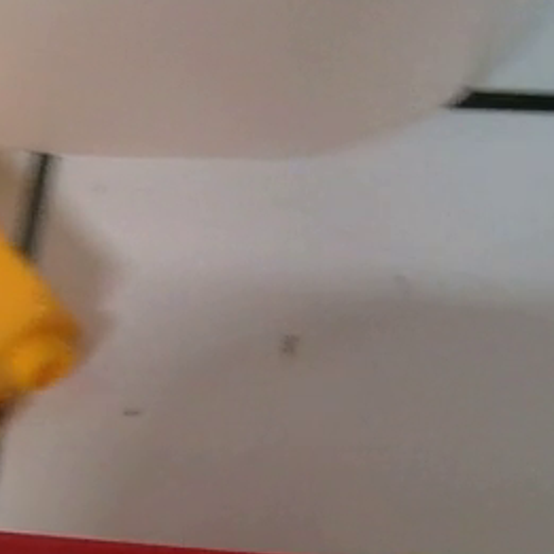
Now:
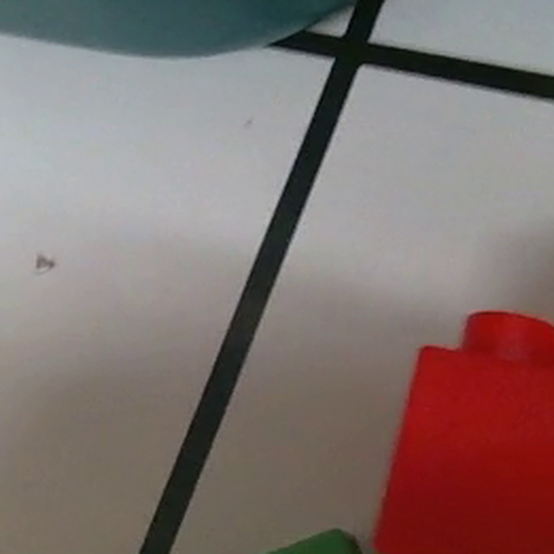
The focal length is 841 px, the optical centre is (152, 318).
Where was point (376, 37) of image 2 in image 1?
out of view
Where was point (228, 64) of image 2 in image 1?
out of view
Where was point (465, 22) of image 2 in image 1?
out of view
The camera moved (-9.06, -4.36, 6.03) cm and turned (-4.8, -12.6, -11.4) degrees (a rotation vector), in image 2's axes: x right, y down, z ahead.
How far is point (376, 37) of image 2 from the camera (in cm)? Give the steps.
In image 1: out of view, so can't triangulate
Estimated depth ≈ 11.9 cm
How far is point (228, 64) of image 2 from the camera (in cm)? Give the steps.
In image 1: out of view, so can't triangulate
Estimated depth ≈ 12.5 cm
